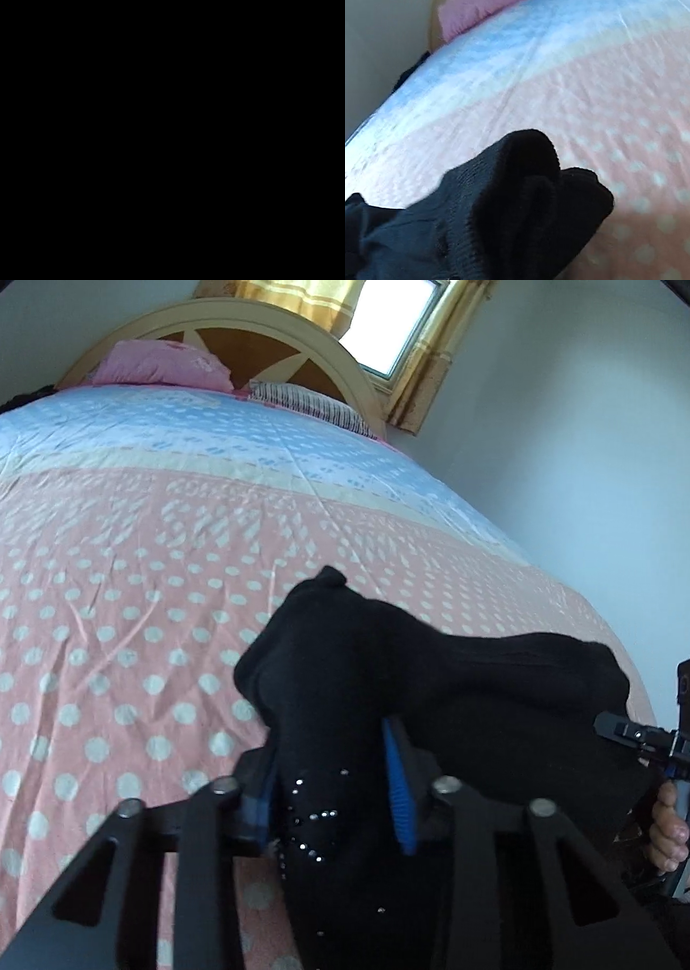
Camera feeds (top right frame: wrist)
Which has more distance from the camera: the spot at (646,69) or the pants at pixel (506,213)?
the spot at (646,69)

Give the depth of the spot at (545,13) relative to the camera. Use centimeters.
83.2 cm

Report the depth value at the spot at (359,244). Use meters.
0.231 m

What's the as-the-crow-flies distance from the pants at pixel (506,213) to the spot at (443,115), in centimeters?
42.0 cm

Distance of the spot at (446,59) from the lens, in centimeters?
105.1 cm

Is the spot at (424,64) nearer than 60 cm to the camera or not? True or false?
false

